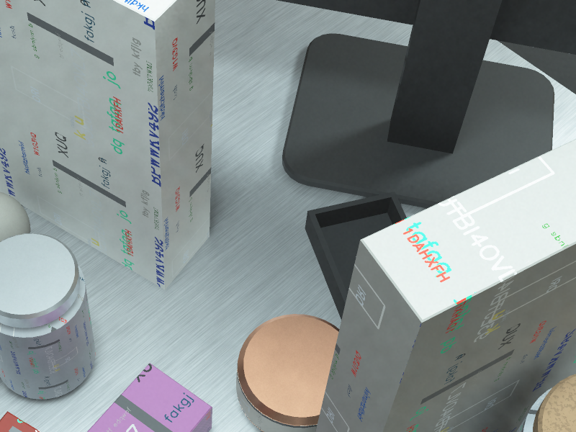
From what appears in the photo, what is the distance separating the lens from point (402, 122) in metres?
0.854

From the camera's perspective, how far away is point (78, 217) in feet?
2.567

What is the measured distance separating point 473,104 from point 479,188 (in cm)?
41.4

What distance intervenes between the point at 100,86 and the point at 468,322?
0.276 m

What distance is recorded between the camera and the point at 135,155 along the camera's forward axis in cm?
67.5

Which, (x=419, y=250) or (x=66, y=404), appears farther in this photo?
(x=66, y=404)

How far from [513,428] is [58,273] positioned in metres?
0.319

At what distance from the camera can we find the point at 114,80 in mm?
626

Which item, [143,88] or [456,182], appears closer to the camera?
[143,88]

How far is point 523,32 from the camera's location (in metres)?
0.790

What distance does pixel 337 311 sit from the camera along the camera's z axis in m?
0.790

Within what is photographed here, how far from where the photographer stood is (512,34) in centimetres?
79.3

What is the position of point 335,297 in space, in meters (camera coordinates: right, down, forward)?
(0.035, 0.061, 0.789)

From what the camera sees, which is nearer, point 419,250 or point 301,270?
point 419,250

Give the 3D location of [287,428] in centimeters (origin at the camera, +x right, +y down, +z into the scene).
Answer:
(0.0, 14.1, 70.6)

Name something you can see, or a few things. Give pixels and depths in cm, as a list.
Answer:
- monitor (430, 100): 82.8 cm
- can (286, 372): 71.8 cm

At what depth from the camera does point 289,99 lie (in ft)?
2.980

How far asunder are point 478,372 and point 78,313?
0.844 ft
